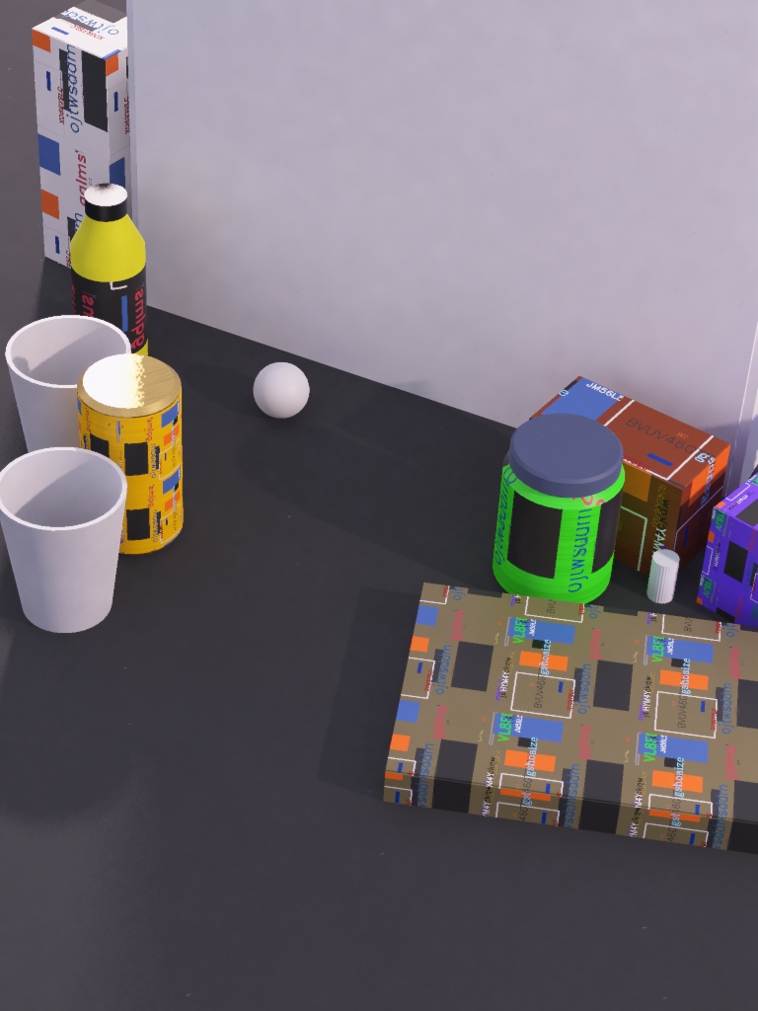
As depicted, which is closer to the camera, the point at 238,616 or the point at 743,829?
the point at 743,829

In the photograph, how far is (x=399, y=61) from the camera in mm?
1481

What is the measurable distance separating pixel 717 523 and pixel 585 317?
0.187 metres

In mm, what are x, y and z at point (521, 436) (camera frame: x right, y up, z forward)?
(90, 43, 1426)

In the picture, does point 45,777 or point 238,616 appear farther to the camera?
point 238,616

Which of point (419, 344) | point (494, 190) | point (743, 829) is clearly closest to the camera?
point (743, 829)

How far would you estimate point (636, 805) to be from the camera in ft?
4.264

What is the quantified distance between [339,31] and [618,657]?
0.453m

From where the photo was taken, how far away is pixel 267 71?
153.4 cm

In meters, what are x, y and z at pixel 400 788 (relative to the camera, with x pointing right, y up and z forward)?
(0.012, -0.165, 1.319)

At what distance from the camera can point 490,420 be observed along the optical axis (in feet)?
5.312

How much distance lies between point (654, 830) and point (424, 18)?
1.769ft

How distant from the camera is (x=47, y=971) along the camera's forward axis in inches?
48.04

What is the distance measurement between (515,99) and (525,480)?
0.825 feet

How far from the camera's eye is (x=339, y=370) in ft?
5.436

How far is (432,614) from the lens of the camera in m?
1.418

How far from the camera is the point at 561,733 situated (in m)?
1.342
